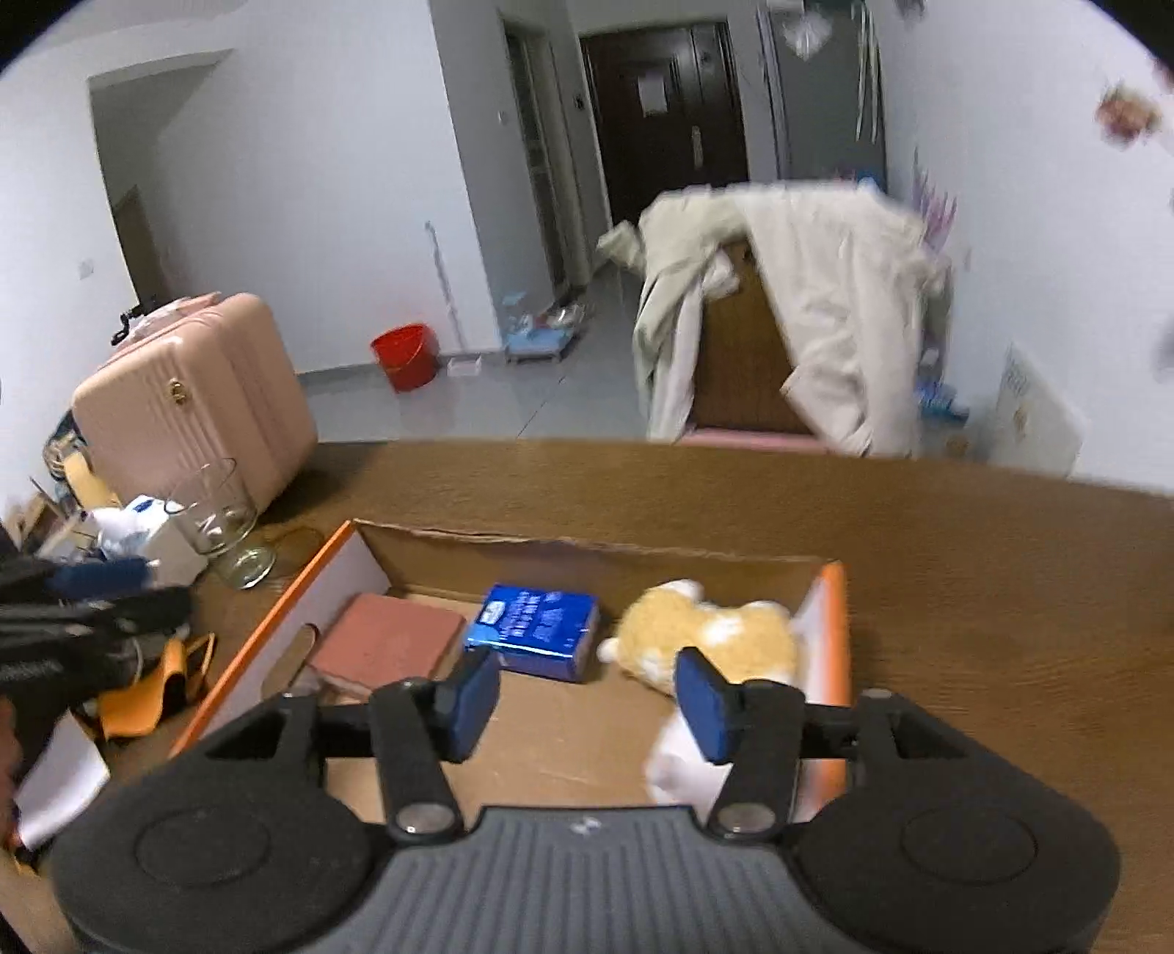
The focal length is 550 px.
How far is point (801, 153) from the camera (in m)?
1.998
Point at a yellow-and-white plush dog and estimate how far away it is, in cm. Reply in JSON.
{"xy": [705, 632], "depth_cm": 26.9}
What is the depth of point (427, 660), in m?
0.311
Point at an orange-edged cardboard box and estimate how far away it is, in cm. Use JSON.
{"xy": [837, 646], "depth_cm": 23.0}
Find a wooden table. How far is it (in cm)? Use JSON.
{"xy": [991, 588], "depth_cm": 31.2}
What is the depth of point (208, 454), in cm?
45.4
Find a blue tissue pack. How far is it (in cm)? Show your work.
Pixel: (536, 632)
Edge pixels: (524, 674), (541, 589)
Size in pixels = √((541 - 524)² + (674 - 589)²) = 87 px
True size ≈ 5.5 cm
Depth = focal length · true size / size in pixels = 550 · 5.5 / 87 = 34.8 cm
